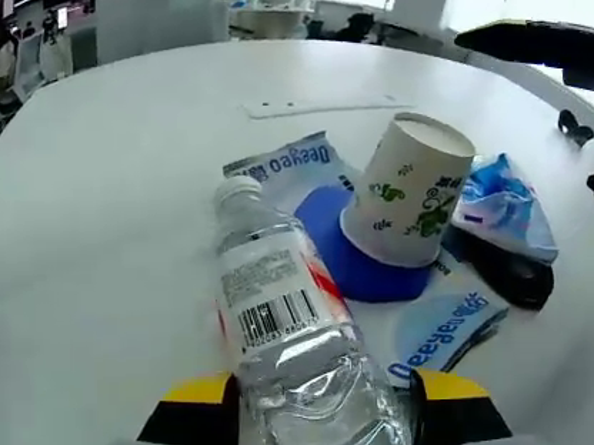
Q: Find the depth of the point at (x=297, y=251). Round it.
A: Around 5 inches
Q: Find the depth of the point at (x=106, y=288). Round it.
A: Around 6 inches
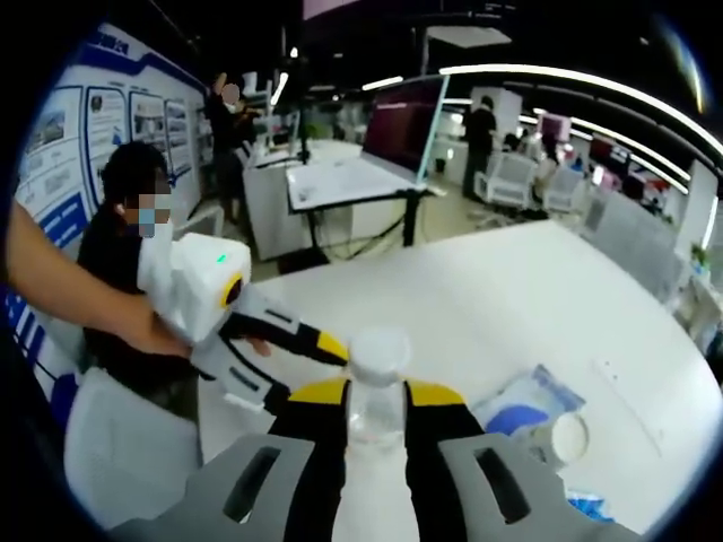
Q: Find the depth of the point at (x=513, y=258). Round it.
A: Around 20 inches
Q: Find the depth of the point at (x=482, y=216). Round it.
A: Around 105 inches
